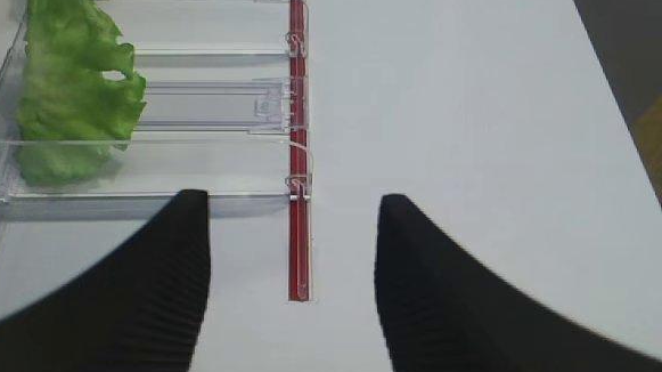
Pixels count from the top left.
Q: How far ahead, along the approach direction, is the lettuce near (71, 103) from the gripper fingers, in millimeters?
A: around 165 mm
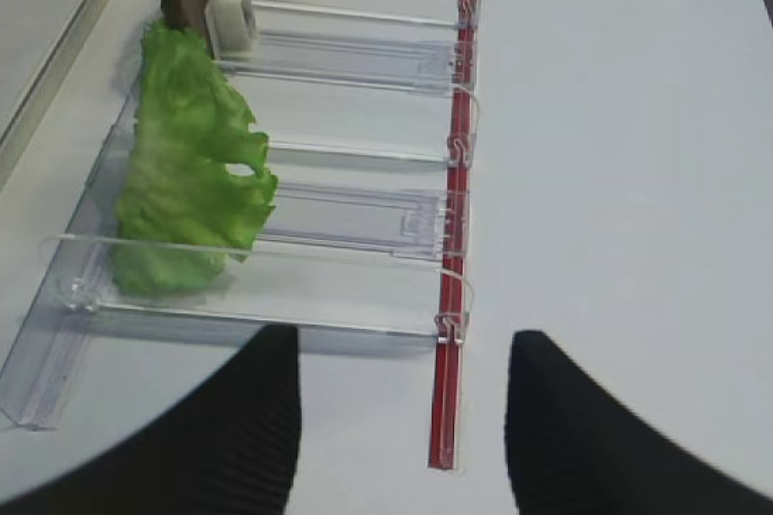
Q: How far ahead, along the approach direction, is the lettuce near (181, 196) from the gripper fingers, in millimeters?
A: around 172 mm
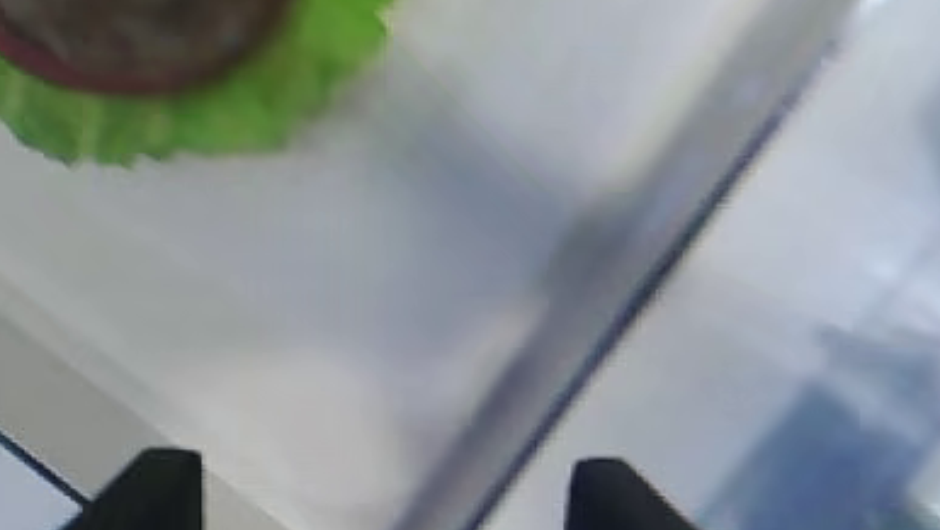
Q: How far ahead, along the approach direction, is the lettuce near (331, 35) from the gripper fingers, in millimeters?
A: around 113 mm
